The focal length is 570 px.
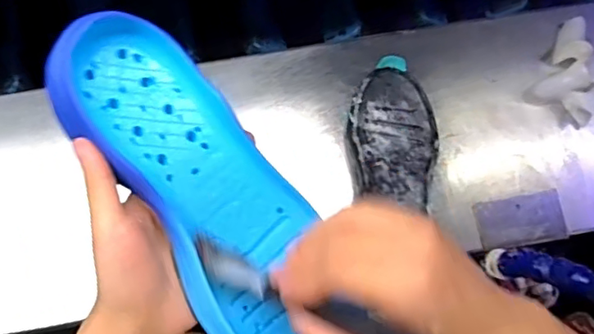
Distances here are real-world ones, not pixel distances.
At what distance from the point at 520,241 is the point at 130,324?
40.7 centimetres

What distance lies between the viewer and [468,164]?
1.924 ft

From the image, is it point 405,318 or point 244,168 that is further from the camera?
point 244,168

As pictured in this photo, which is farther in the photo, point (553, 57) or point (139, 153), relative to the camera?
point (553, 57)

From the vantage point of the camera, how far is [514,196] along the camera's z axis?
0.58 metres

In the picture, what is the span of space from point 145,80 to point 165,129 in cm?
3.2

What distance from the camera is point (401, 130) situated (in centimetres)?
56.8

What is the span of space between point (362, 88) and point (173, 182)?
0.30m

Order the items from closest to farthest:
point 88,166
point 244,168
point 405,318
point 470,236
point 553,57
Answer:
point 405,318
point 88,166
point 244,168
point 470,236
point 553,57

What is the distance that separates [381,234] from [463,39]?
1.332 ft

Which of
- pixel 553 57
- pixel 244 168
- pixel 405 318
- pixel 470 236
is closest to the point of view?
pixel 405 318

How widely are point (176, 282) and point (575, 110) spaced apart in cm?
46.9

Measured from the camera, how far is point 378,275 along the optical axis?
0.24 metres

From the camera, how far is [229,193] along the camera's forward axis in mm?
340

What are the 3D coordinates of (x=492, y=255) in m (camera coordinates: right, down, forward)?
(0.187, 0.086, 0.560)

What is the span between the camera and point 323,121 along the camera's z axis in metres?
0.60

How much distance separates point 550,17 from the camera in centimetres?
63.2

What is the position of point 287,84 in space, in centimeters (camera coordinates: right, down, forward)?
(-1.0, -8.6, 59.7)

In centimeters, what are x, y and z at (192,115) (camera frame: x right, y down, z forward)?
(-6.3, -3.1, 33.6)

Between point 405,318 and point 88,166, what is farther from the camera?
point 88,166

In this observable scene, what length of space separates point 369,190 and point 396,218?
27.4 cm

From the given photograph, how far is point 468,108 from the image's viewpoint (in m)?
0.60

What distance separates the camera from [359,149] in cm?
54.8
